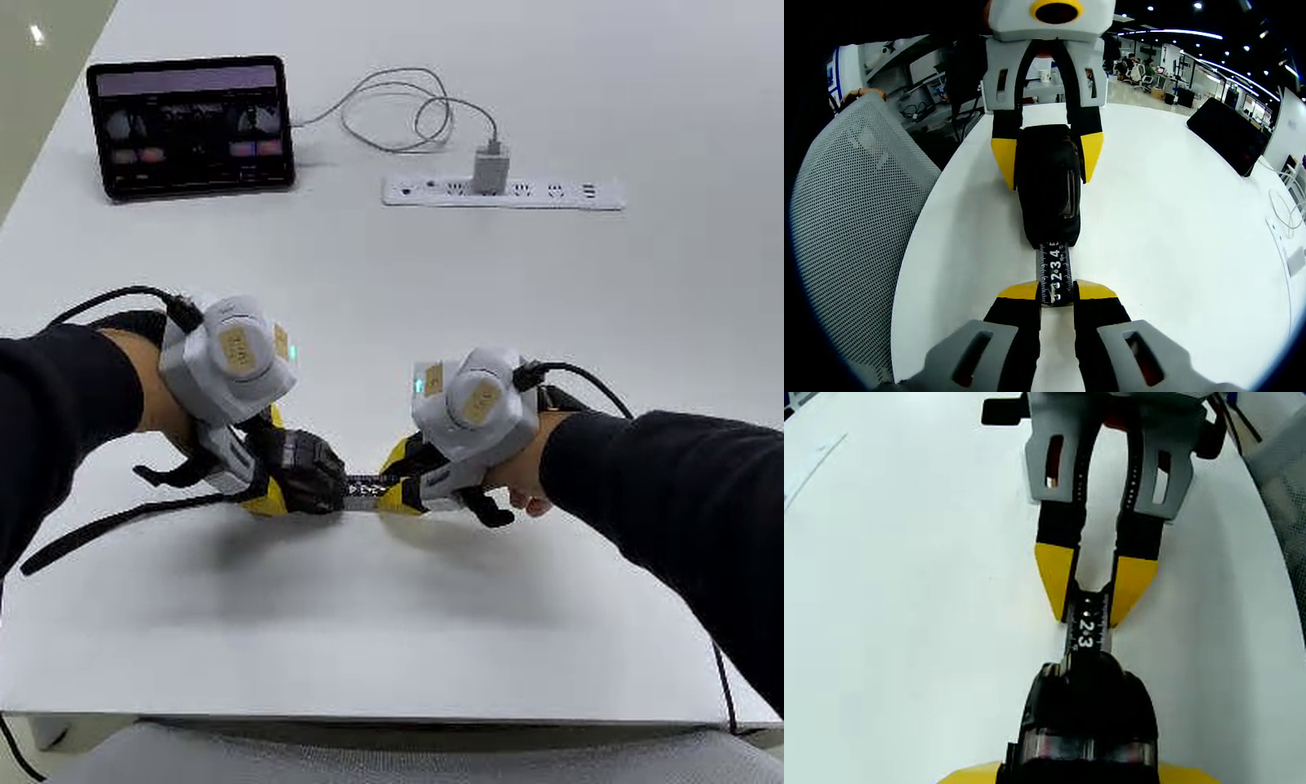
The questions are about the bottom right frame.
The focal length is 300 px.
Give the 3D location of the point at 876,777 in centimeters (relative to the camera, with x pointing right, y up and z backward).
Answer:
(-11.2, -11.2, -13.6)

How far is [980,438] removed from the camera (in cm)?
29.7

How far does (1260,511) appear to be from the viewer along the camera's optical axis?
236mm

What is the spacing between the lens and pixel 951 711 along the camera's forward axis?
158 millimetres

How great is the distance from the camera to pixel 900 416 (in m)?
0.364

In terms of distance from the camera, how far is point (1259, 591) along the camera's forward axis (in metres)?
0.190

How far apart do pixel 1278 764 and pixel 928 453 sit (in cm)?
42.1

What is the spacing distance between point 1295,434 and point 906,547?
41.7cm

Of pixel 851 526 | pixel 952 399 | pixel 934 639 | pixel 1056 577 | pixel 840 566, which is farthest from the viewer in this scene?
pixel 952 399

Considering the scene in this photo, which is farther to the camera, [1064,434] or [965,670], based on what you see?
[965,670]

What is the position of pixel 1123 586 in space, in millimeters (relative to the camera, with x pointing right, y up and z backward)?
(41, 1, -154)

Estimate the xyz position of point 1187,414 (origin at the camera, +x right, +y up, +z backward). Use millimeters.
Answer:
(63, 85, -113)

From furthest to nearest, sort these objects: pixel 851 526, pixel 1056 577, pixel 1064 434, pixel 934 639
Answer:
pixel 851 526
pixel 934 639
pixel 1056 577
pixel 1064 434

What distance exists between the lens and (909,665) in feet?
0.568

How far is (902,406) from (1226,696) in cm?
56.8

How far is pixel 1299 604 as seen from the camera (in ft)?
0.688

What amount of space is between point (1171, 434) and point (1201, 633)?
127 mm

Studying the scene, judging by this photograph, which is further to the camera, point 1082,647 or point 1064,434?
point 1082,647

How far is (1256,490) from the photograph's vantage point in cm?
25.3

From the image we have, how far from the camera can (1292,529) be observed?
9.31 inches

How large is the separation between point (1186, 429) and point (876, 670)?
0.745 feet

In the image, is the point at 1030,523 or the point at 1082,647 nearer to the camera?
the point at 1082,647

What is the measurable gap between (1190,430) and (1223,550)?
12.9 centimetres
